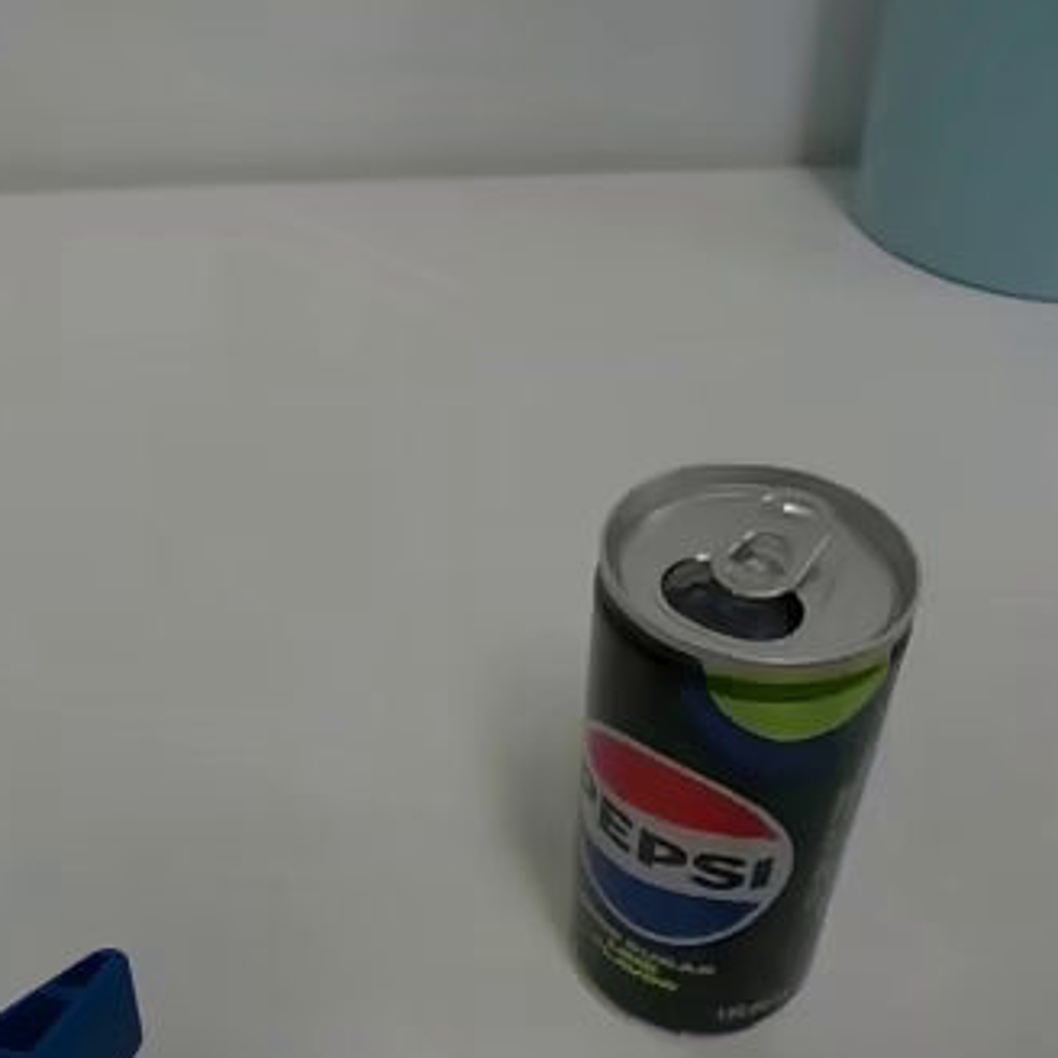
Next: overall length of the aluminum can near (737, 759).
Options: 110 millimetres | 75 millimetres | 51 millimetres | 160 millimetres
110 millimetres
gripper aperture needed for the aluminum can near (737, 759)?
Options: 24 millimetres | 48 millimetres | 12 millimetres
48 millimetres
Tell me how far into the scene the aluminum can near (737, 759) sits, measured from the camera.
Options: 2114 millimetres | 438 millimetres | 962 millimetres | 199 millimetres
199 millimetres
